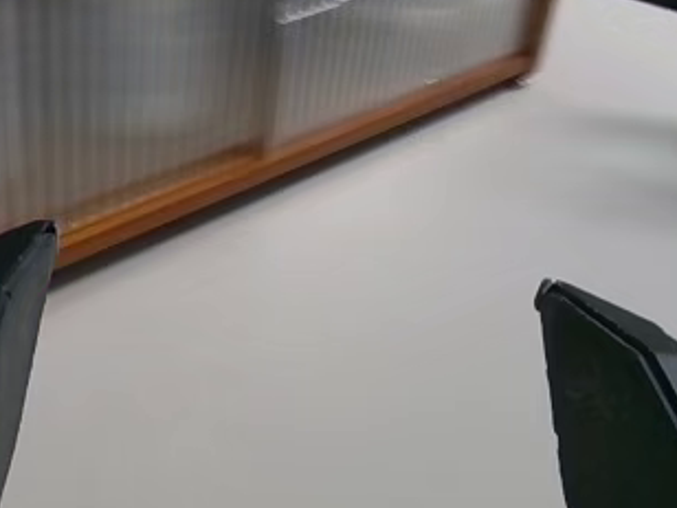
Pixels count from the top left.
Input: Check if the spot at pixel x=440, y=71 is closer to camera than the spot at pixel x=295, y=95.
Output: no
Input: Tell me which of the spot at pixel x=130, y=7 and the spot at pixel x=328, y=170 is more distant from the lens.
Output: spot at pixel x=328, y=170
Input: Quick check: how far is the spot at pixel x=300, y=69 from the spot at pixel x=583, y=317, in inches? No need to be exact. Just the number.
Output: 11
